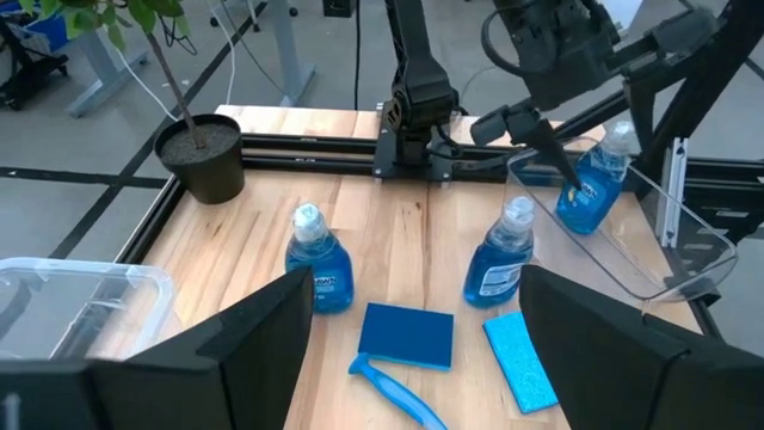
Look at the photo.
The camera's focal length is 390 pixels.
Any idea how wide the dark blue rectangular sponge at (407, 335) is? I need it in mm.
Roughly 61mm
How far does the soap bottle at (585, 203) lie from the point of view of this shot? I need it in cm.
Roughly 52.1cm
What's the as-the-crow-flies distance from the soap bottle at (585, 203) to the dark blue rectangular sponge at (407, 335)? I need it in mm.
Roughly 300mm
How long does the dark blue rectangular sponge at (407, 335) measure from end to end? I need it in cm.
Roughly 10.2cm
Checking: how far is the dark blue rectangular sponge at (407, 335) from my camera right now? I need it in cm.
Roughly 44.5cm
